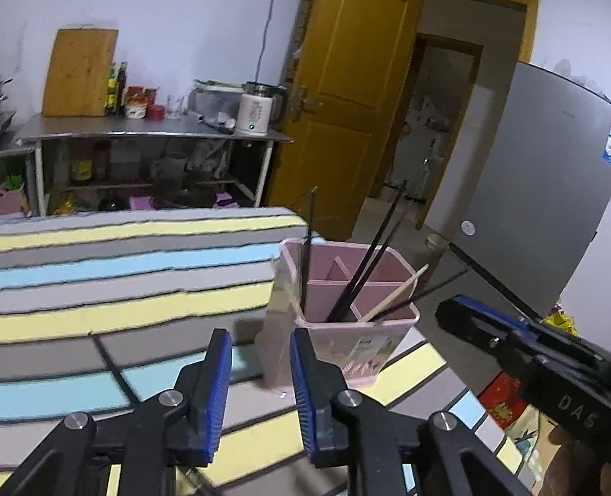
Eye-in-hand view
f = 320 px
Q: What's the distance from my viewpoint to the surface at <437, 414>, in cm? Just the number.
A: 7.0
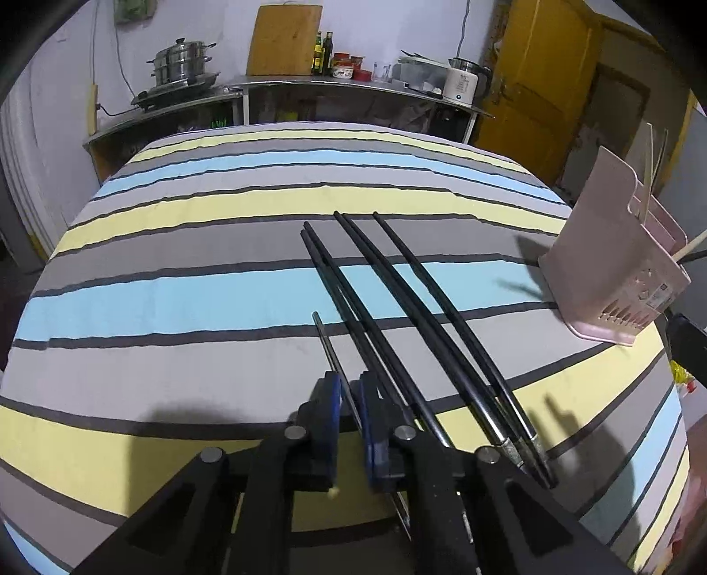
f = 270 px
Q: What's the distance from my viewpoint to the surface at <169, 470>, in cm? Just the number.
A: 8.7
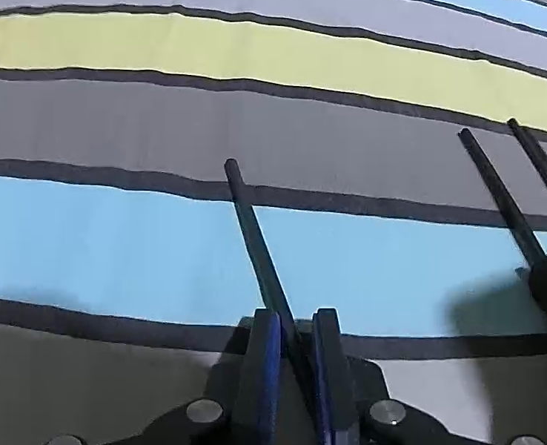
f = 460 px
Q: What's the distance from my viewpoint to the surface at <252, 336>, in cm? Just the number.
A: 10.8
